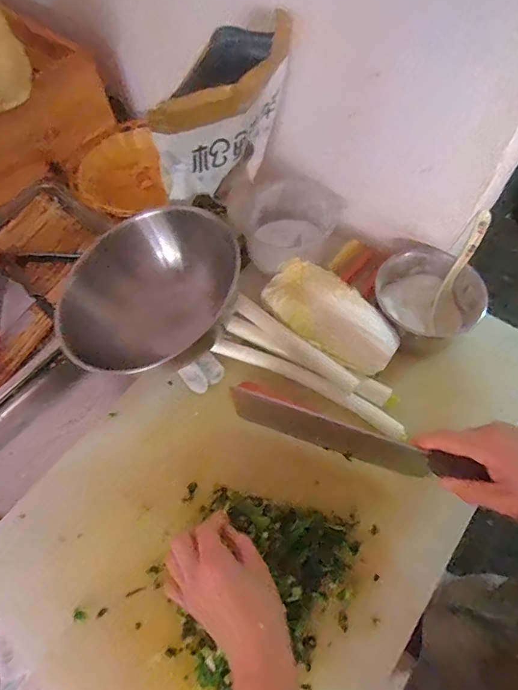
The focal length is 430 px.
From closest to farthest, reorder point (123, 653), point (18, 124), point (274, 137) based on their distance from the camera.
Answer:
point (123, 653)
point (274, 137)
point (18, 124)

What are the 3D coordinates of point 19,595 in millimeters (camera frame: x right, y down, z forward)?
(-251, 263, 447)

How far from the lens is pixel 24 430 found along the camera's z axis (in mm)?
554

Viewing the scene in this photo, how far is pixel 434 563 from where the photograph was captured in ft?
1.481

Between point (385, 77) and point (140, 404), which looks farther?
point (140, 404)

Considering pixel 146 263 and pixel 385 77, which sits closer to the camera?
pixel 385 77

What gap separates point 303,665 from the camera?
0.415m

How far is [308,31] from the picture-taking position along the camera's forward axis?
1.535 feet

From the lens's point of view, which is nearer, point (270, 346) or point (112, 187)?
point (270, 346)

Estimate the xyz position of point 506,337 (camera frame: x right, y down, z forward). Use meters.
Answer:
(0.324, -0.010, 0.562)

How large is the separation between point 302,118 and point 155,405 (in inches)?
16.47

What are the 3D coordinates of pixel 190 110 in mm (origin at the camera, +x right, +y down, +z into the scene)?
(-68, -233, 421)

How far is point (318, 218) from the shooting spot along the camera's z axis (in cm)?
65.4

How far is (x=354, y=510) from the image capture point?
48.5 cm

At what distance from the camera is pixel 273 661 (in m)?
0.337

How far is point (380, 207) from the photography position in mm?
584

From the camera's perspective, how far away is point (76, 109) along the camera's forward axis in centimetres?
71.1

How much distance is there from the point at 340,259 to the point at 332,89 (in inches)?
8.50

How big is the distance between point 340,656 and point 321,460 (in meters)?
0.190

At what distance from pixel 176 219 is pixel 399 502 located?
432 mm

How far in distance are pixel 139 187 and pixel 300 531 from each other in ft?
2.005

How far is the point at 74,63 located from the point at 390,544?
2.734ft

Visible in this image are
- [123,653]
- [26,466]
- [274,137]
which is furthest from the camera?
[274,137]
